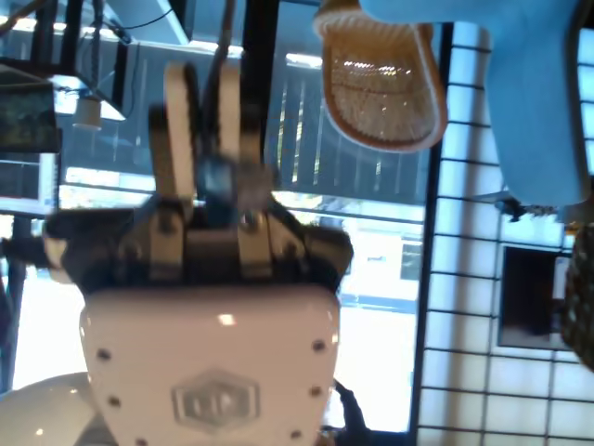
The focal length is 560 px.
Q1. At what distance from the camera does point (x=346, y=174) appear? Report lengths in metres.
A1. That's 2.661 m.

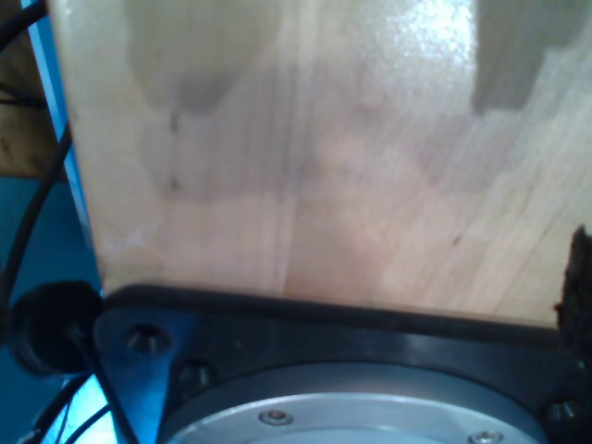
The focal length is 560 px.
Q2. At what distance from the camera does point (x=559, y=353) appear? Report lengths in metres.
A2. That's 0.139 m.

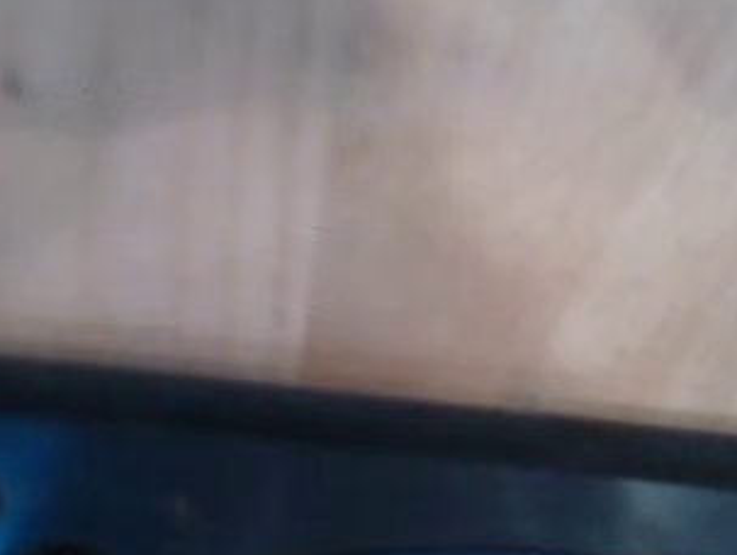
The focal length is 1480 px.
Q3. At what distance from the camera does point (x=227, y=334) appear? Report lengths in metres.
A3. That's 0.132 m.

